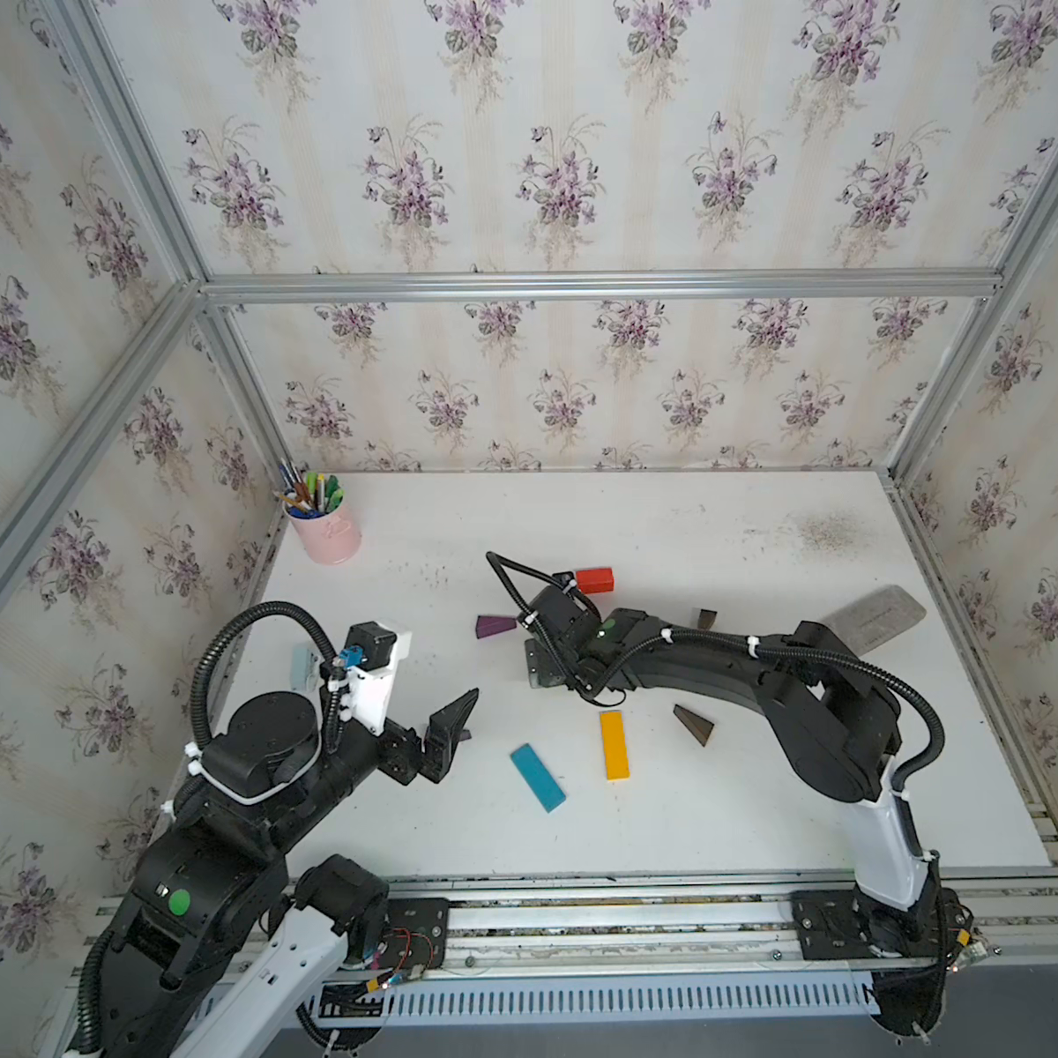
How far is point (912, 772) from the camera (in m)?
0.53
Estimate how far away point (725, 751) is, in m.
0.89
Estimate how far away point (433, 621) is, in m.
1.02
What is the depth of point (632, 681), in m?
0.67
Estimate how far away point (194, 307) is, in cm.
91.5
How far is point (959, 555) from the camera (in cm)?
112.7
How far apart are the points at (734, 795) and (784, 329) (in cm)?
72.7
